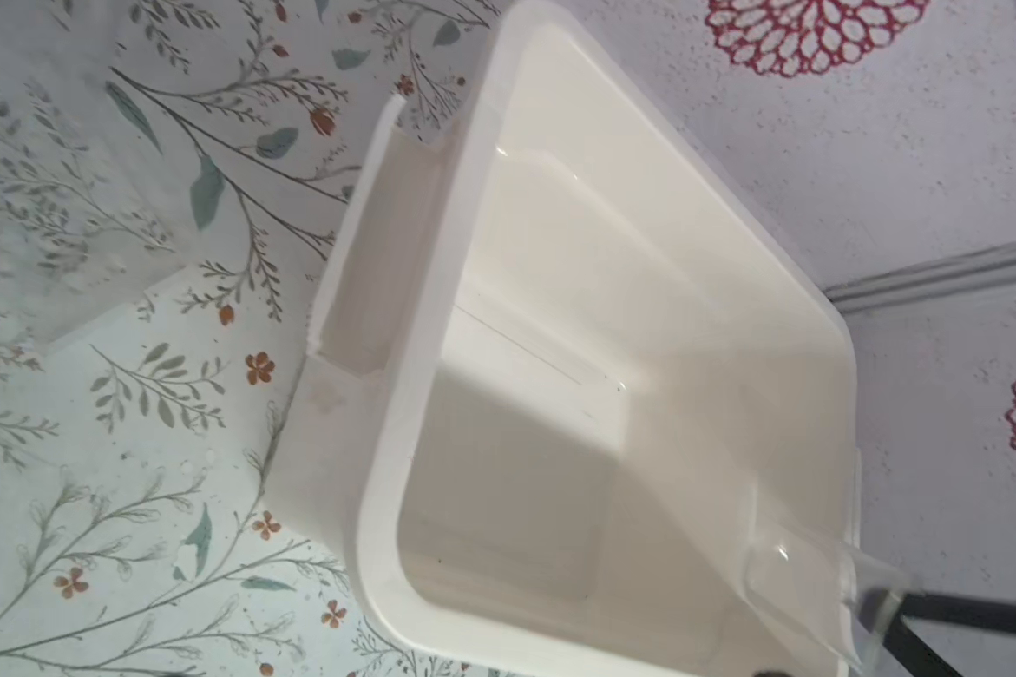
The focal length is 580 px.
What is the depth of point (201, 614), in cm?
29.0
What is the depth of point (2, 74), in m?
0.27
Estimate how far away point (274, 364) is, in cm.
32.6
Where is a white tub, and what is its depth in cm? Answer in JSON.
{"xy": [577, 380], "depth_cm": 47.2}
